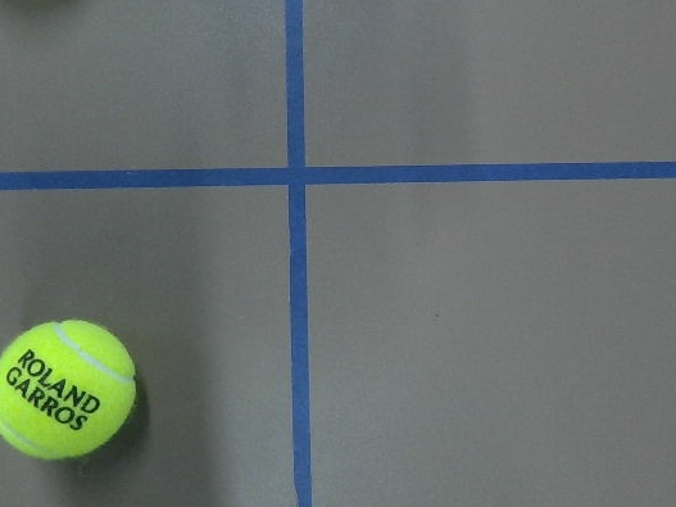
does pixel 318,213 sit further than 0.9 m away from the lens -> no
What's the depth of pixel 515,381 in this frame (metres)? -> About 0.359 m from the camera.
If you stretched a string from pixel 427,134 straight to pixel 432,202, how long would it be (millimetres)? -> About 41 mm apart.
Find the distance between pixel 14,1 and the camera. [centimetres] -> Close to 33.4 cm.
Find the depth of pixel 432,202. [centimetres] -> The depth is 35.3 cm.
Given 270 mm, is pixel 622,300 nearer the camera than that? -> no
